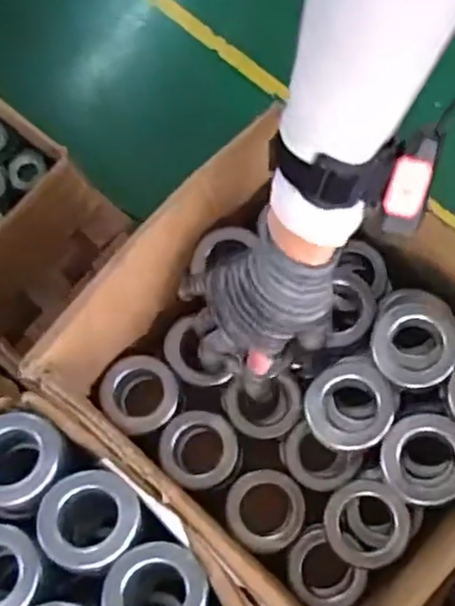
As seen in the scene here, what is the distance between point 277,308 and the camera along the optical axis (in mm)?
495

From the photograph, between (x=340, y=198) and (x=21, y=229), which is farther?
(x=21, y=229)

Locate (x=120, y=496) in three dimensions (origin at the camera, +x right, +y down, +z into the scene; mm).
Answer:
(-75, 142, 474)

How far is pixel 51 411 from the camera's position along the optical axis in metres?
0.509

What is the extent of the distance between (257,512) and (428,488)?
0.181 meters

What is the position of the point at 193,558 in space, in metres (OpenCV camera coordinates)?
(-0.023, 0.183, 0.455)

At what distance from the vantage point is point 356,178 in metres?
0.406

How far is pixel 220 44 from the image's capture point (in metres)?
1.441

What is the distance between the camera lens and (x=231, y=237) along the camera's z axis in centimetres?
58.5

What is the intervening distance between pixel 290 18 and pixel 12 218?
1424mm

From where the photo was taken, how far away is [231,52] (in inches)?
56.45

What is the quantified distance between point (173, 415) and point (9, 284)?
2.152 ft

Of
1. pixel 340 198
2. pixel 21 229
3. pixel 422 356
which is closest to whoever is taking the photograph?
pixel 340 198

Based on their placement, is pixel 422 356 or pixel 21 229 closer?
pixel 422 356

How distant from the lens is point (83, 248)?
1.329 m

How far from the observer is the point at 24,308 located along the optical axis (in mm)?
1198

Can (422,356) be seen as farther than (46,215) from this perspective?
No

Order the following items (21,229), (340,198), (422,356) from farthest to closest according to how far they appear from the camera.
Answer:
(21,229), (422,356), (340,198)

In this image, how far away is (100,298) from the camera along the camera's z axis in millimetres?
537

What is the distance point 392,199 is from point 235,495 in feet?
0.933

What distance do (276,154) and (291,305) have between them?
0.387ft

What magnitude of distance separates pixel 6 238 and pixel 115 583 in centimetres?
75.1

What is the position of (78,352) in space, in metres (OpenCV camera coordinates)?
(-0.125, 0.046, 0.578)
